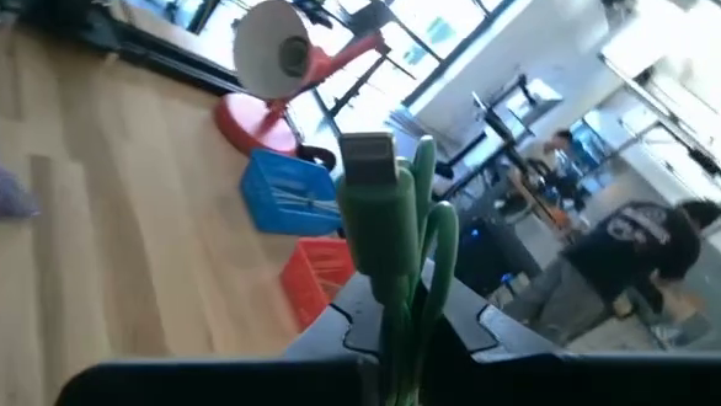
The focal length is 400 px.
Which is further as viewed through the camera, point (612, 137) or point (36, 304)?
point (612, 137)

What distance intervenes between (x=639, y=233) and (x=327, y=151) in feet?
8.970

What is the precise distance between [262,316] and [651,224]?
3032 mm

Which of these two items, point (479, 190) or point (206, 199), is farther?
point (479, 190)

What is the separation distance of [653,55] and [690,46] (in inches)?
11.09

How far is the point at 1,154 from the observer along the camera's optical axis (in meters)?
0.348

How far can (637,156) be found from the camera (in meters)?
3.613

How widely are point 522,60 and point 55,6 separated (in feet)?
14.113

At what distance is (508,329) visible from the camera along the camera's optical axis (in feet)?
0.214

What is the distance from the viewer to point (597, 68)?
13.303 ft

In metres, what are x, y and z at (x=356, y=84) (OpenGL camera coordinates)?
(-0.036, 1.029, -3.446)

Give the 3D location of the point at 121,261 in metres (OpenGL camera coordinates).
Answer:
(-0.218, -0.053, -0.363)

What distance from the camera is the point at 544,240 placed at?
3.191 m

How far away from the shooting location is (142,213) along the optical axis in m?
0.414

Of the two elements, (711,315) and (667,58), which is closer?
(711,315)

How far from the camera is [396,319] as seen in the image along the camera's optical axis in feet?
0.253

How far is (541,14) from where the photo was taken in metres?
3.853

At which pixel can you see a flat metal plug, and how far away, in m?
[369,160], 0.067 m
